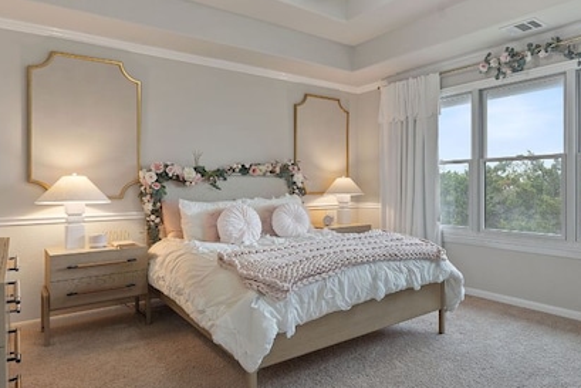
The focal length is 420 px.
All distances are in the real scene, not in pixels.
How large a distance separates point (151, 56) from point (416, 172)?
300cm

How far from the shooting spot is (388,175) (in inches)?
199

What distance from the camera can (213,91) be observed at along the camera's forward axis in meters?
4.63

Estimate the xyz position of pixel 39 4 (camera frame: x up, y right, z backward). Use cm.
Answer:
(140, -183, -341)

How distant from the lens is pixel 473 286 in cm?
427

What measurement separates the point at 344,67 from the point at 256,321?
344 centimetres

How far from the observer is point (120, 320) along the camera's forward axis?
396 centimetres

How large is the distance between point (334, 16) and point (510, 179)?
2379mm

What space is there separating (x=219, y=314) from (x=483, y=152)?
318 centimetres

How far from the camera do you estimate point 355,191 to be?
5077 mm

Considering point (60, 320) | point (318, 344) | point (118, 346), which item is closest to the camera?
point (318, 344)

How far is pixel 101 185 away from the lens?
4.10 meters

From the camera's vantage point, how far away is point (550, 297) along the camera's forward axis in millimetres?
3577

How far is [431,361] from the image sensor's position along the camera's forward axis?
8.95 ft

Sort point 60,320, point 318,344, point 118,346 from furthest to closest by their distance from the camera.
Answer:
point 60,320 → point 118,346 → point 318,344

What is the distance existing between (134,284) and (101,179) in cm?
104

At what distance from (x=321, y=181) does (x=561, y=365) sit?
3.39m

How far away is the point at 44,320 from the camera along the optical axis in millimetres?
3436

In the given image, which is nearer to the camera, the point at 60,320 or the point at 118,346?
the point at 118,346

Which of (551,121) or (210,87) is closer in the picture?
(551,121)

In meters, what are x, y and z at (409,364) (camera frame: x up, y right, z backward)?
(-1.12, 0.79, -2.70)

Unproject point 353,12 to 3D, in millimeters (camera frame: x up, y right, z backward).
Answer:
(1773, 619, -4038)

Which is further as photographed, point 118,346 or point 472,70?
point 472,70
